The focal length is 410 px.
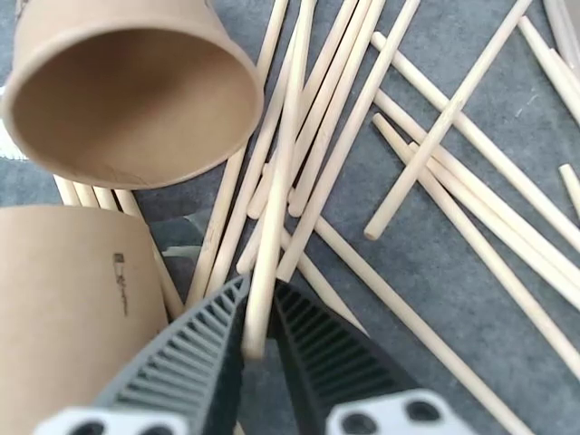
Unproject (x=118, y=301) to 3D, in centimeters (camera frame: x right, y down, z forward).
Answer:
(-4.1, 2.0, 9.9)

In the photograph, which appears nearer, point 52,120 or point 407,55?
point 52,120

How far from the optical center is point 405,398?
70 mm

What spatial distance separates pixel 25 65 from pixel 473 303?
15.8 cm

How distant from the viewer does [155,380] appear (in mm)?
79

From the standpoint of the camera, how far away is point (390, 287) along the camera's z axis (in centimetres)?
14.9

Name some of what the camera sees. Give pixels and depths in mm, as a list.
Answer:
- chopstick (276, 208): 112 mm

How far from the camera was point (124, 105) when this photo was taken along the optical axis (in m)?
0.17

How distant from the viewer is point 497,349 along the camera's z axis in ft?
0.49

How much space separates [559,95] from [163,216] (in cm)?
17.8

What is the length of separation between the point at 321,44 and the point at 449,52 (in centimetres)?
5.8

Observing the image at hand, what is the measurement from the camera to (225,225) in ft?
0.51

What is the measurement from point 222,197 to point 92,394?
0.08 meters

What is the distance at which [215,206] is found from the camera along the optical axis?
154 millimetres

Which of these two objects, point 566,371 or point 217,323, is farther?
point 566,371

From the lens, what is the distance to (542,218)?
0.16 m

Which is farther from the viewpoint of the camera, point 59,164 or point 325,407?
point 59,164

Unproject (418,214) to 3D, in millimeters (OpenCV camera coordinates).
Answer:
(52, -2, 164)
